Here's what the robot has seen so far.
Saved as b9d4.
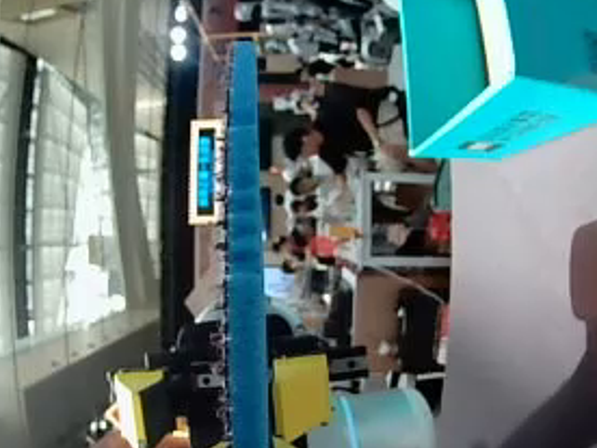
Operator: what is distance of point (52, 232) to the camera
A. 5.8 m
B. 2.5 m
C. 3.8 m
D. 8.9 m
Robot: A
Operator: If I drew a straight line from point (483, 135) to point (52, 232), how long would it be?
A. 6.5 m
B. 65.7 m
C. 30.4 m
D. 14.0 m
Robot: A
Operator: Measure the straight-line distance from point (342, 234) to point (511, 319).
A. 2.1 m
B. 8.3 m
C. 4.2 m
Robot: A
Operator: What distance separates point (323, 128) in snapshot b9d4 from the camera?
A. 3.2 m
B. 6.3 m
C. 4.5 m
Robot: A
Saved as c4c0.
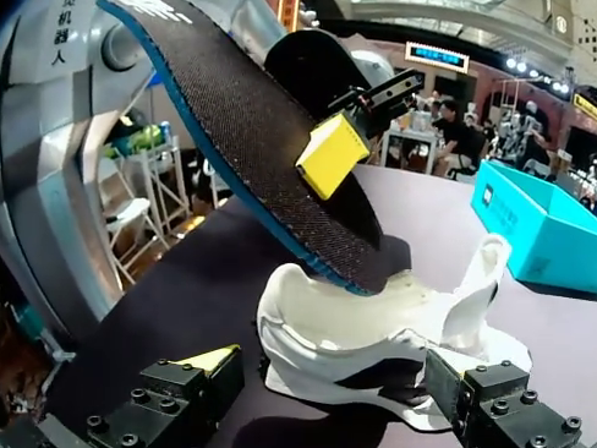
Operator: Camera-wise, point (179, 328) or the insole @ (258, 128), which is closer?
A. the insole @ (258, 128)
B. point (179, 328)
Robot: A
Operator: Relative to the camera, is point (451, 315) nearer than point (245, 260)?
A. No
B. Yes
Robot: B
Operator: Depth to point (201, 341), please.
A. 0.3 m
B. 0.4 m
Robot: A
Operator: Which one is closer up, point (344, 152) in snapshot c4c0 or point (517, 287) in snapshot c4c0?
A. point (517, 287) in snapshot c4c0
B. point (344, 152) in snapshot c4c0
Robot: B
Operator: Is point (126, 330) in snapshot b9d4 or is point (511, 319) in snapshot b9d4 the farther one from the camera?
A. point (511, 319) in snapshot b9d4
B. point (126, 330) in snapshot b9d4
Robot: B
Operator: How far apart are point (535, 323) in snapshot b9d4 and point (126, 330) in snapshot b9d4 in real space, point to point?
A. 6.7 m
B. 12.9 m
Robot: A
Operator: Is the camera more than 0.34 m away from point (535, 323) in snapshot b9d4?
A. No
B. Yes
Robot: B
